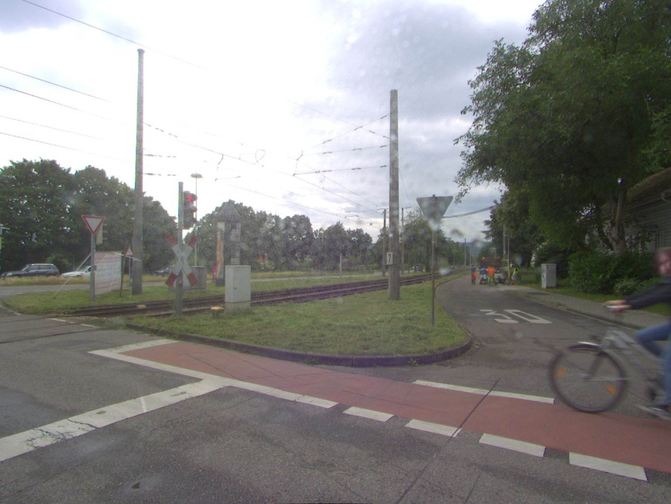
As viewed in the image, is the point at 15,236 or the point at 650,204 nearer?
the point at 650,204

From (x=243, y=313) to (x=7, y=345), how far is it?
531cm

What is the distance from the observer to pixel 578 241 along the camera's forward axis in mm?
22230

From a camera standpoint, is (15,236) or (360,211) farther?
(15,236)

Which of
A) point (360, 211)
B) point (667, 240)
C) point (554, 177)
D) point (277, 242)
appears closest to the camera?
point (667, 240)

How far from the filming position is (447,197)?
367 inches

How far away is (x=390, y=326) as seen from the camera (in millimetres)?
9207

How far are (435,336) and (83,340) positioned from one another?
7.13m

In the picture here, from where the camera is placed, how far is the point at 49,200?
47.6 metres

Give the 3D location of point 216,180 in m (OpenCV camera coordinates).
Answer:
(-5.42, -3.13, 18.68)

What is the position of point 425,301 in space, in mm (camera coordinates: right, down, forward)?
(3836, 2037, 17735)

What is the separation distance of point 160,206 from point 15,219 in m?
20.1

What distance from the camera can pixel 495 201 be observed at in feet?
198

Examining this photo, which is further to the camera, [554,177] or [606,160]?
[554,177]

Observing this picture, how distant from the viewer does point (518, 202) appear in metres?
39.2

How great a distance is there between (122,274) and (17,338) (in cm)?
1251

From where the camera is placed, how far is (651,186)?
24600 millimetres

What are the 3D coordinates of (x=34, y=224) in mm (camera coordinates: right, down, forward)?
(-33755, -3012, 45484)

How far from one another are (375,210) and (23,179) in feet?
140

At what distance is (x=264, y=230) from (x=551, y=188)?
55.0m

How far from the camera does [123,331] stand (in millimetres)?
9088

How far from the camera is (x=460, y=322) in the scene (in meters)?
12.4

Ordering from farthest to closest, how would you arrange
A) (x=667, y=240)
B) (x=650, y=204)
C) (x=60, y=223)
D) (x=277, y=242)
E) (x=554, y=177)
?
(x=277, y=242), (x=60, y=223), (x=554, y=177), (x=650, y=204), (x=667, y=240)
